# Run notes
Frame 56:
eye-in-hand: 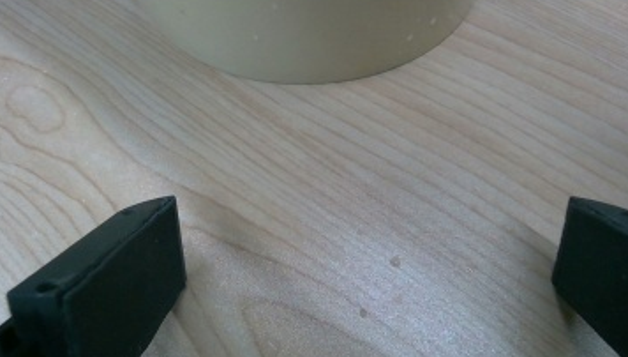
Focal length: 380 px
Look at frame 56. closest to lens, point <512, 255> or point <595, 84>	point <512, 255>
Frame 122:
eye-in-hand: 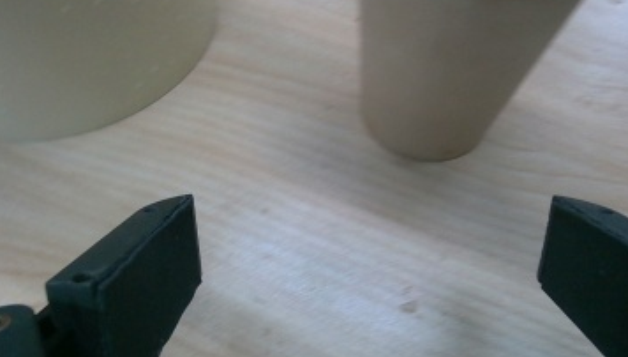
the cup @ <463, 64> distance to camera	9.9 cm
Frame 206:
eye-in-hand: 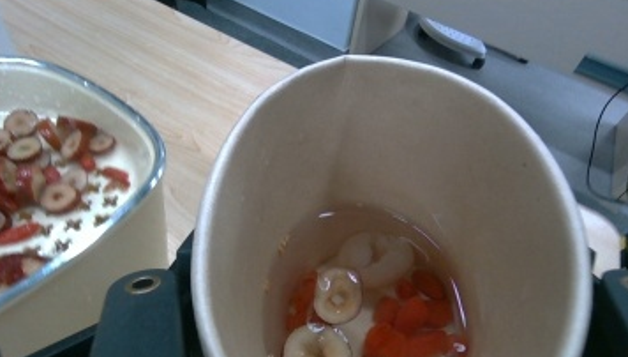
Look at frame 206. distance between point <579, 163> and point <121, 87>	159.5 cm
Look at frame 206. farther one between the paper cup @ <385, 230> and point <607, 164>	point <607, 164>
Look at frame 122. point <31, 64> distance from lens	13.1 cm
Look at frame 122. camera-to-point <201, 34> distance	18.0 cm
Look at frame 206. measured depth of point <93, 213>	18.3 cm
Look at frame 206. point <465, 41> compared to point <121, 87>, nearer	point <121, 87>
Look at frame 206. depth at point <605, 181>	137.4 cm
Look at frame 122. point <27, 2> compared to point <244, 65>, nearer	point <27, 2>
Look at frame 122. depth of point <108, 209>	14.5 cm
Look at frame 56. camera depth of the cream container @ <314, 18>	10.3 cm
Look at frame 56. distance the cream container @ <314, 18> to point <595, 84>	9.5 cm
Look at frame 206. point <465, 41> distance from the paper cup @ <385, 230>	192.0 cm
